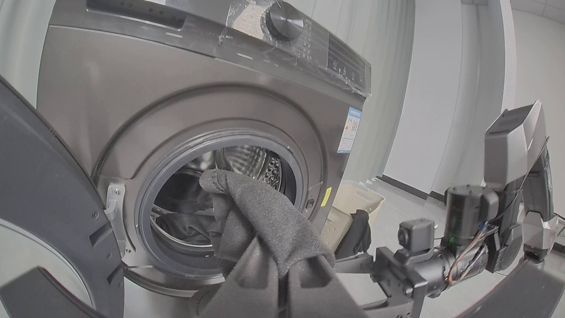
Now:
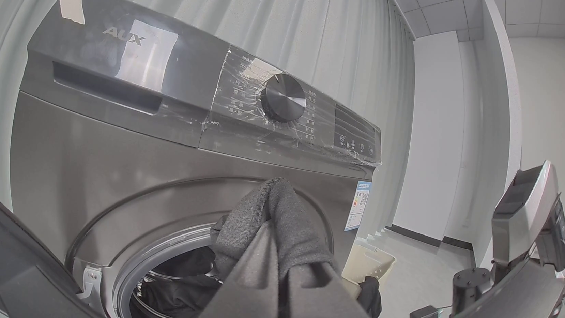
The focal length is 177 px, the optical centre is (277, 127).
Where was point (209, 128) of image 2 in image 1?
[224, 41]
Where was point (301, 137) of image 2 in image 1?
[299, 55]
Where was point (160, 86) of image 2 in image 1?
[184, 6]
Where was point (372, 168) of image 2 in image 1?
[363, 98]
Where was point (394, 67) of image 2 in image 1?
[393, 19]
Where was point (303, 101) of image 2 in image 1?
[300, 23]
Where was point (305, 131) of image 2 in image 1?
[302, 51]
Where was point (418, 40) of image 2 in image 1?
out of view
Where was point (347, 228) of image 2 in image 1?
[339, 151]
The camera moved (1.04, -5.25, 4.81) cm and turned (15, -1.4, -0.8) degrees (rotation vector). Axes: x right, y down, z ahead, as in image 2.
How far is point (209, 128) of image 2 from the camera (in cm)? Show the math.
In image 1: (224, 41)
Lens distortion: too large to triangulate
Depth by eye: about 17.5 cm
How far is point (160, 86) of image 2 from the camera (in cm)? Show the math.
In image 1: (184, 6)
Lens distortion: too large to triangulate
Depth by eye: about 14.2 cm
